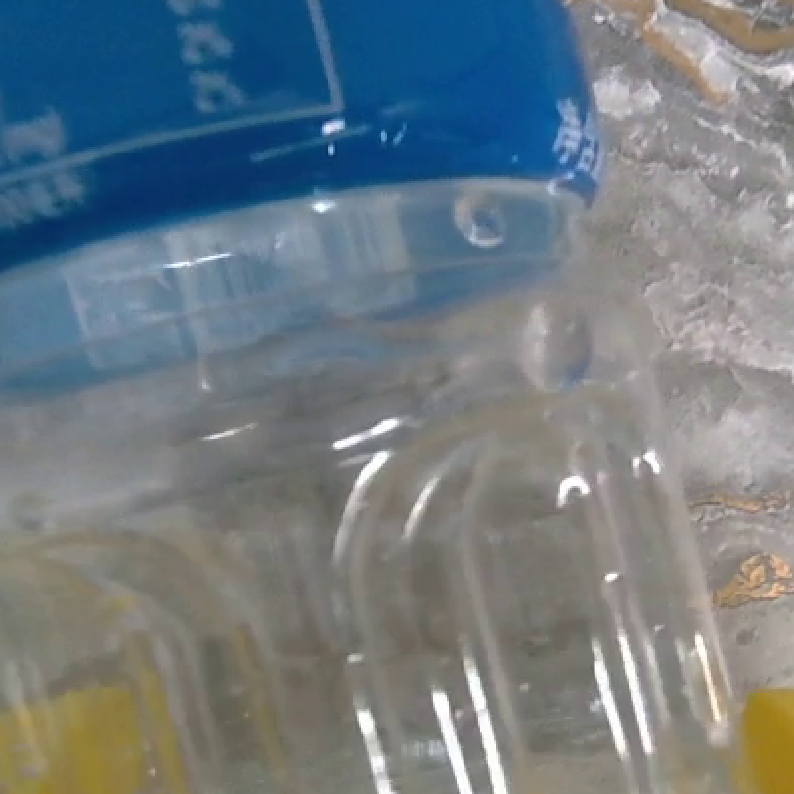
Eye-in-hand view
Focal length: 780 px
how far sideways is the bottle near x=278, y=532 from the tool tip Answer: left: 2.1 cm
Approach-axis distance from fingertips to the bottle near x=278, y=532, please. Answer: approx. 2.0 cm
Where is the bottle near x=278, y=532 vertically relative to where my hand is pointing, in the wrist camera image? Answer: up: 1.6 cm
